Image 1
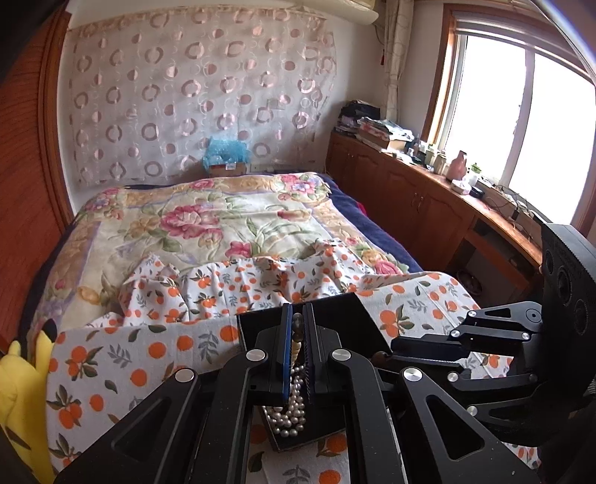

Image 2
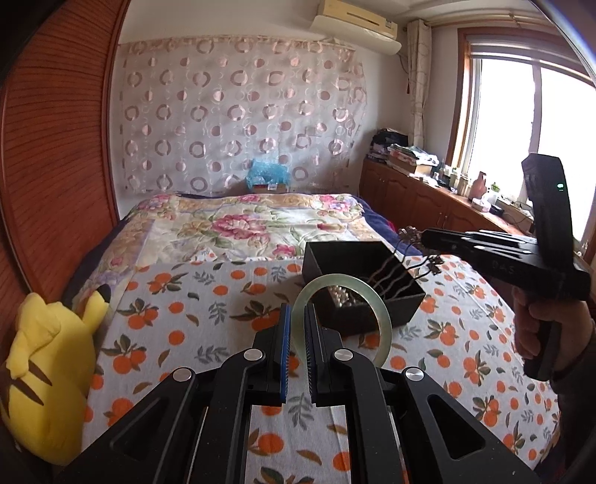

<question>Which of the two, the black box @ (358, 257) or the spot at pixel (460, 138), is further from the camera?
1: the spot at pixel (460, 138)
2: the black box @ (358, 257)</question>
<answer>1</answer>
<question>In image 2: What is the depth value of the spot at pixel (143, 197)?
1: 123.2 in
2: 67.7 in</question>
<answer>2</answer>
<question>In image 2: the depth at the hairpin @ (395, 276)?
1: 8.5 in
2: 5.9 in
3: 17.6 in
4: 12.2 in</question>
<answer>4</answer>
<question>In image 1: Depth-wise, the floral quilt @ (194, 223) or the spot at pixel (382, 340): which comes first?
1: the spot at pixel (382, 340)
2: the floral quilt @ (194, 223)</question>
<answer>1</answer>
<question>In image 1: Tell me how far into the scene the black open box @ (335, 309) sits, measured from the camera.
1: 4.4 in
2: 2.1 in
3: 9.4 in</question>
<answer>3</answer>
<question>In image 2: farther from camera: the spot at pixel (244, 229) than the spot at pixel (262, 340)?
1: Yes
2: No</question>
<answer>1</answer>
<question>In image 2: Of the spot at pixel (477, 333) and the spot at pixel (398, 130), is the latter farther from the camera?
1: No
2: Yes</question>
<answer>2</answer>
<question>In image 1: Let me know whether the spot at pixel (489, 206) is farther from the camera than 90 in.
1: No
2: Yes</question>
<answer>1</answer>
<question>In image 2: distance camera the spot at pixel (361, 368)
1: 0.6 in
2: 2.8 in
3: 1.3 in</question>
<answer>2</answer>
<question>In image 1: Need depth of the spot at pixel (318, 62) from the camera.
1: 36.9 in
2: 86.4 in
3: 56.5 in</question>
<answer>3</answer>
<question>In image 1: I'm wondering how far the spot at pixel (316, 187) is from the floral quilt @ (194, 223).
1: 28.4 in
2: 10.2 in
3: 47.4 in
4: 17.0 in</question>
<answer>1</answer>
